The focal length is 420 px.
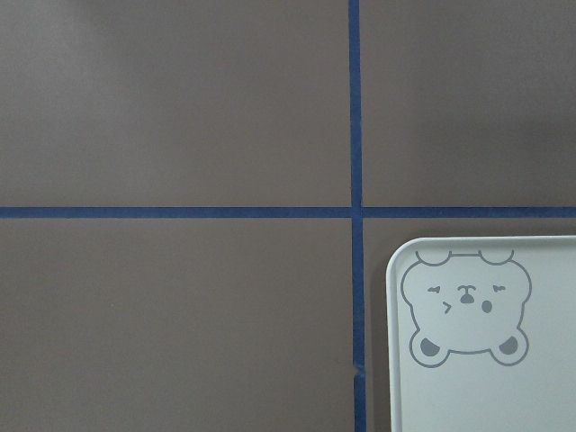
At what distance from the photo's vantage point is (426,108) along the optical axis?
1.234 ft

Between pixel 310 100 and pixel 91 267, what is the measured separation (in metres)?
0.244

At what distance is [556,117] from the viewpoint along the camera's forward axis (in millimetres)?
375

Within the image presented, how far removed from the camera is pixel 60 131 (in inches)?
14.83

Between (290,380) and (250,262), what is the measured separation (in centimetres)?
10.5

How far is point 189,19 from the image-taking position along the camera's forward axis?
384 mm

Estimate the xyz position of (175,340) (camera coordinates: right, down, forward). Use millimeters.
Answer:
(-97, 105, 360)

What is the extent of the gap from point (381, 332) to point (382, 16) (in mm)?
284

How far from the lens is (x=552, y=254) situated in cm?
36.3

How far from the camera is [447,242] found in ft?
1.185

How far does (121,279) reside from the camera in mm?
364

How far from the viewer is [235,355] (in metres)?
0.358

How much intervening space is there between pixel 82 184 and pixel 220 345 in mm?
187

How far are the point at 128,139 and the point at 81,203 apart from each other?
70mm

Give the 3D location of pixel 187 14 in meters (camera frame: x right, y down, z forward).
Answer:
(-0.093, -0.187, 0.385)

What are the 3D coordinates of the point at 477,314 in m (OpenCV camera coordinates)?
(0.162, 0.082, 0.359)

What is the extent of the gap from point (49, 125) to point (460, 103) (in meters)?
0.371

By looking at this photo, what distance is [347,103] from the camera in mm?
377
